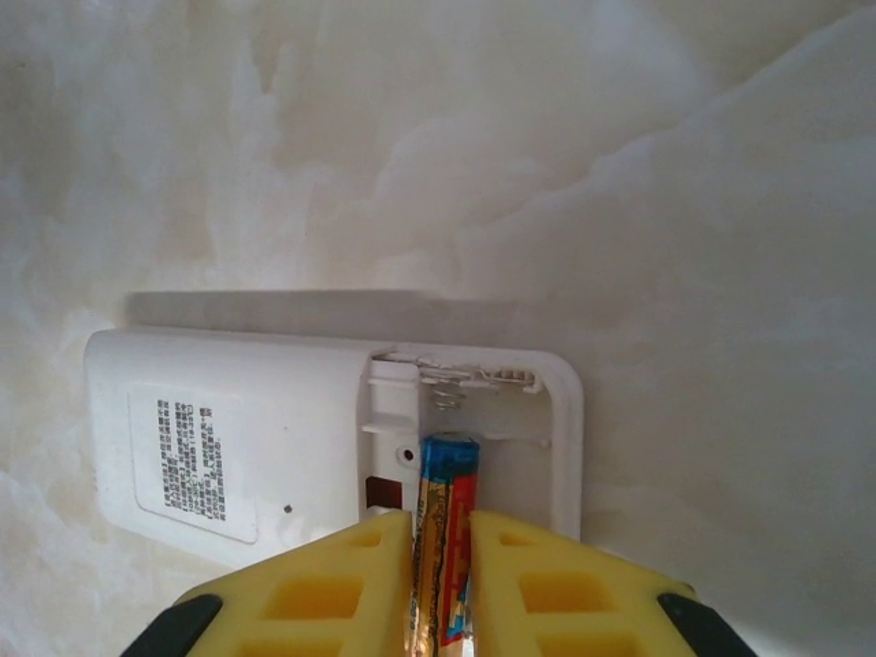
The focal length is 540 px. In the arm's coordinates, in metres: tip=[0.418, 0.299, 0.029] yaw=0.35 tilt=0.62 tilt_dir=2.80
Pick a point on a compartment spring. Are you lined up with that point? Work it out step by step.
Compartment spring: at (448, 390)
Going straight down, the gripper lands at: (441, 537)
Error right in the image ≈ -0.005 m
Error up in the image ≈ 0.023 m
Image right, in the arm's axes = (cos(yaw), sin(yaw)) = (cos(0.35), sin(0.35)) = (0.939, 0.343)
Image up, in the arm's axes = (-sin(yaw), cos(yaw)) = (-0.343, 0.939)
Move = error right * image right + error up * image up = -0.005 * (0.939, 0.343) + 0.023 * (-0.343, 0.939) = (-0.013, 0.020) m
Goal = tip + move = (0.418, 0.299) + (-0.013, 0.020) = (0.405, 0.319) m
Length of the move = sqrt((-0.013)^2 + 0.020^2) = 0.024 m
Lined up (within 0.02 m)? 0.024 >= 0.02, so no
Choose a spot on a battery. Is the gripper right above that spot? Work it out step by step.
Battery: at (448, 472)
Going straight down, the gripper lands at: (441, 537)
Error right in the image ≈ 0.002 m
Error up in the image ≈ 0.012 m
Image right, in the arm's axes = (cos(yaw), sin(yaw)) = (cos(0.35), sin(0.35)) = (0.939, 0.343)
Image up, in the arm's axes = (-sin(yaw), cos(yaw)) = (-0.343, 0.939)
Move = error right * image right + error up * image up = 0.002 * (0.939, 0.343) + 0.012 * (-0.343, 0.939) = (-0.002, 0.012) m
Goal = tip + move = (0.418, 0.299) + (-0.002, 0.012) = (0.416, 0.311) m
Length of the move = sqrt((-0.002)^2 + 0.012^2) = 0.012 m
Lined up (within 0.02 m)? 0.012 < 0.02, so yes
